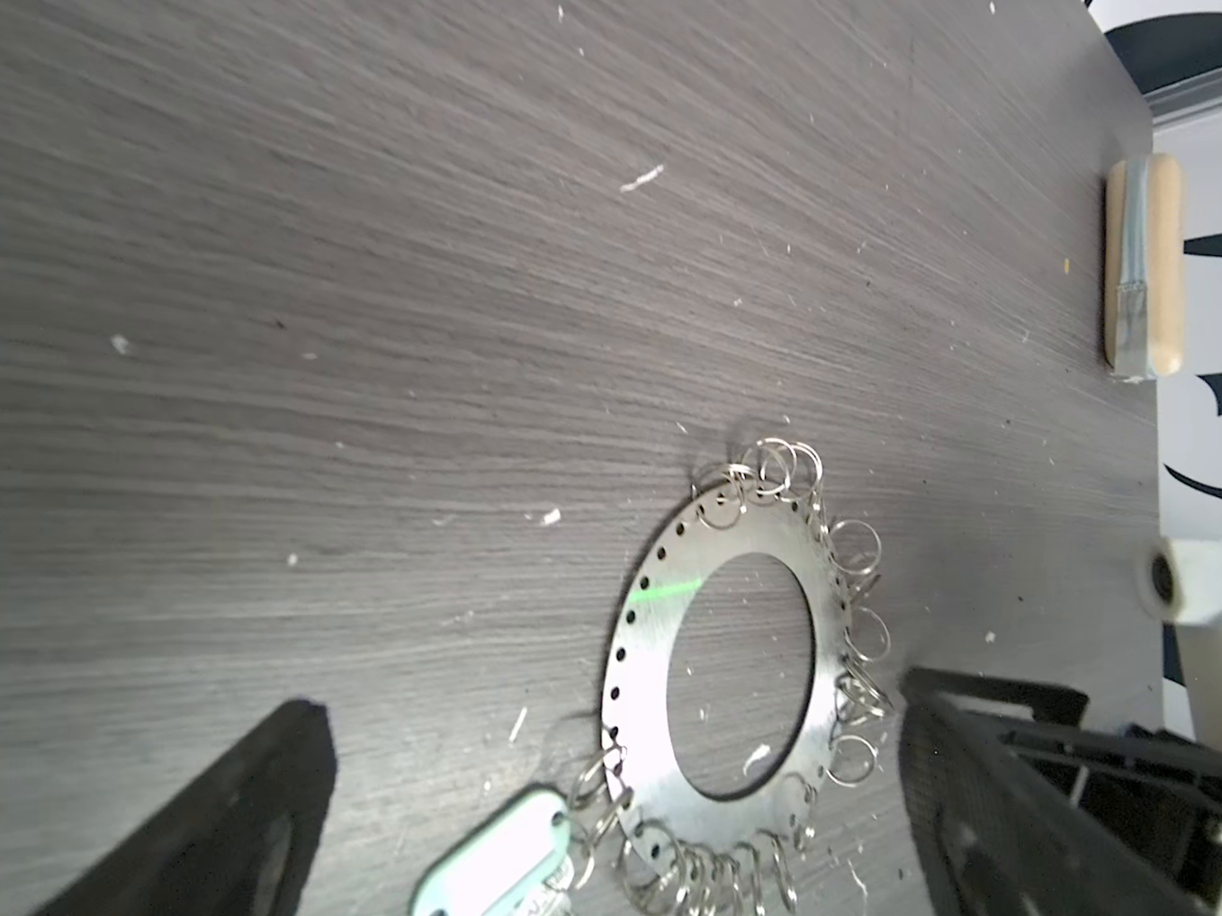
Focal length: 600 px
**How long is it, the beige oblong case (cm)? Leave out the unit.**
17.9

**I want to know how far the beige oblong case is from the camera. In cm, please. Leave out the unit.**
49.4

